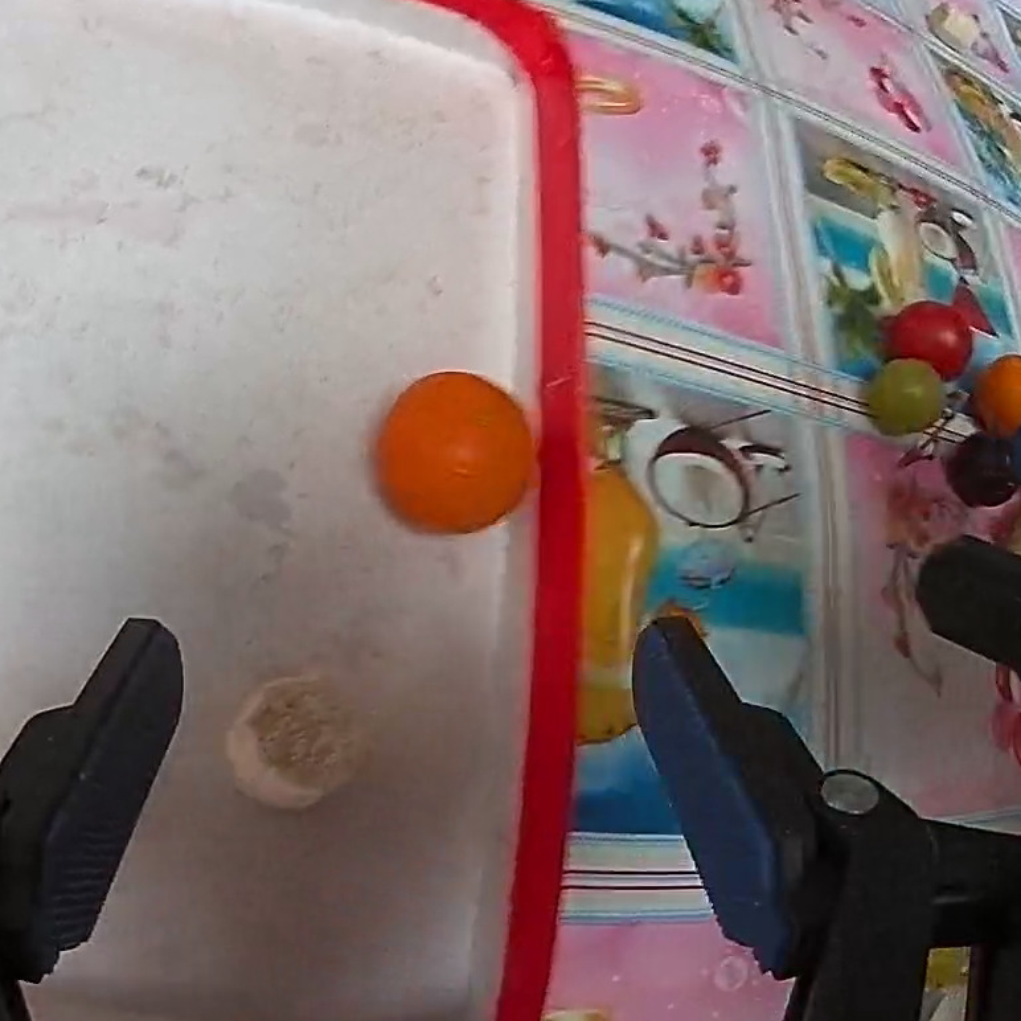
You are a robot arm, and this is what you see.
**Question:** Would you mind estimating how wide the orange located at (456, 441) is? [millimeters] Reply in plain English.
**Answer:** The estimated width of the orange located at (456, 441) is 35 mm.

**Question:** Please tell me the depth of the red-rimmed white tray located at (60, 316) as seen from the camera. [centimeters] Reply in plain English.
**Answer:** In this image, the depth of the red-rimmed white tray located at (60, 316) is roughly 18.2 cm.

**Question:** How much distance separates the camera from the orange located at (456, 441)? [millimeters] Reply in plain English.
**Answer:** The orange located at (456, 441) has a depth from the camera of 169 mm.

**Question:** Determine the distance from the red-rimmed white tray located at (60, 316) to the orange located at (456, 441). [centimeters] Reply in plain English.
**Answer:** The real-world distance between the red-rimmed white tray located at (60, 316) and the orange located at (456, 441) is approximately 9.9 cm.

